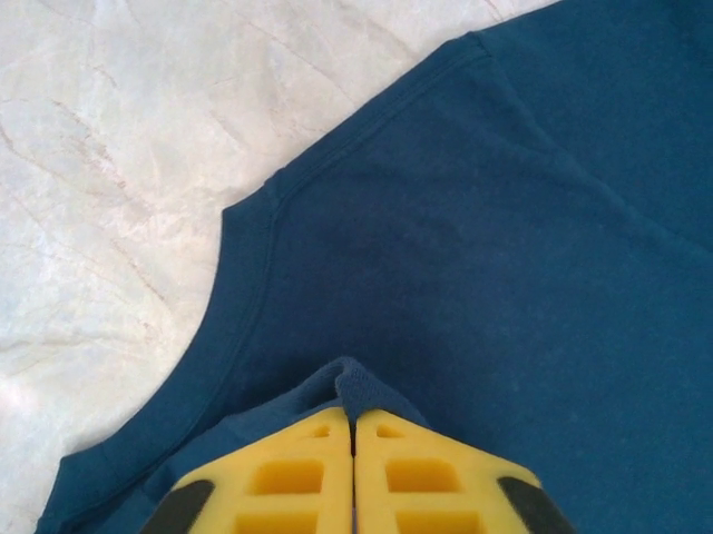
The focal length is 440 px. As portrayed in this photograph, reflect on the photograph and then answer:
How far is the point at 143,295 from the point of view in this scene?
8.15 inches

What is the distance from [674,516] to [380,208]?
0.660 feet

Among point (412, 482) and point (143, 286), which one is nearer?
point (412, 482)

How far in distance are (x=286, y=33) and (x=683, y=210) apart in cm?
21.3

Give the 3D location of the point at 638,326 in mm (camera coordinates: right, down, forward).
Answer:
(140, 28, 209)

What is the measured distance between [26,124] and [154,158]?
6.5 cm

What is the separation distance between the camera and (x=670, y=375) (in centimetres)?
20.8

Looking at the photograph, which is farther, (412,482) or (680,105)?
(680,105)

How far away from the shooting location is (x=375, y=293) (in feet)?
0.679

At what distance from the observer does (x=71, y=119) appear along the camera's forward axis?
21.0 centimetres

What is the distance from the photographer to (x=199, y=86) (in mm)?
212

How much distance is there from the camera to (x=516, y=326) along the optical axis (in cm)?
20.8

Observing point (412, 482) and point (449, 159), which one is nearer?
point (412, 482)

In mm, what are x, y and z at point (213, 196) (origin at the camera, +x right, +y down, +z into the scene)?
(-66, -35, 210)

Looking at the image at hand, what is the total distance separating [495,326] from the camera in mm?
207

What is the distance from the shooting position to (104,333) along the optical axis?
20.6 cm

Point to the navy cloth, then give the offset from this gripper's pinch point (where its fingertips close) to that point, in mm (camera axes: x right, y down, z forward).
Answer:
(447, 223), offset (46, -57, 117)

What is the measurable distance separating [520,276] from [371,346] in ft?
0.259
